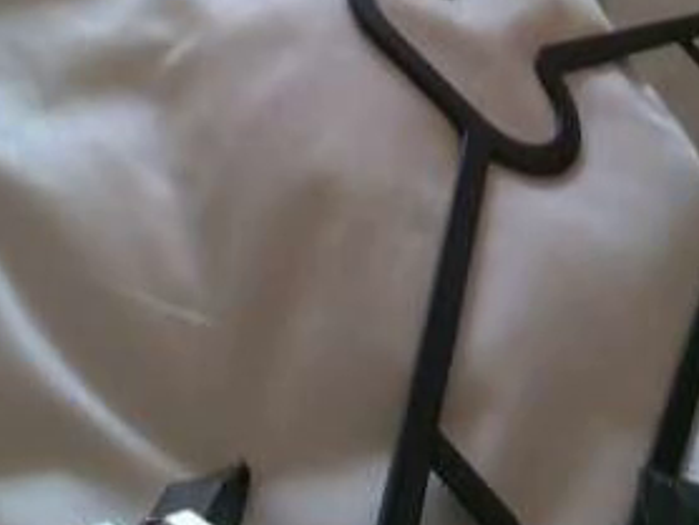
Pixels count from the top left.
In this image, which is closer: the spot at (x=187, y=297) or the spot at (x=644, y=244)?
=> spot at (x=187, y=297)
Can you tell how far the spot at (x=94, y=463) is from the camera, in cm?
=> 19.7
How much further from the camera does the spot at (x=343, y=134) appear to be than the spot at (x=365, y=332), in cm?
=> 3.6
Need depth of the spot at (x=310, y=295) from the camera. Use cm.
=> 23.4
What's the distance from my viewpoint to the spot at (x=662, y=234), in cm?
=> 27.1
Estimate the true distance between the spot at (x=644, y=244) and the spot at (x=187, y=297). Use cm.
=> 14.9
